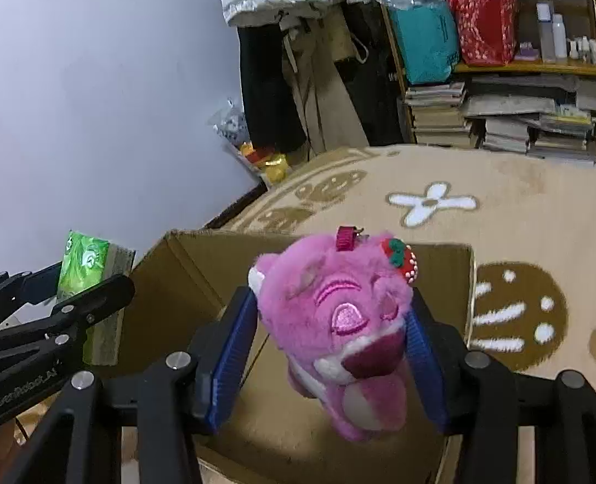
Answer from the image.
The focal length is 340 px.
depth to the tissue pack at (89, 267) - 17 cm
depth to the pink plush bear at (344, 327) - 9 cm
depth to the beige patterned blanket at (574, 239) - 25 cm
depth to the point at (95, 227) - 101 cm
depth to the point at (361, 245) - 11 cm
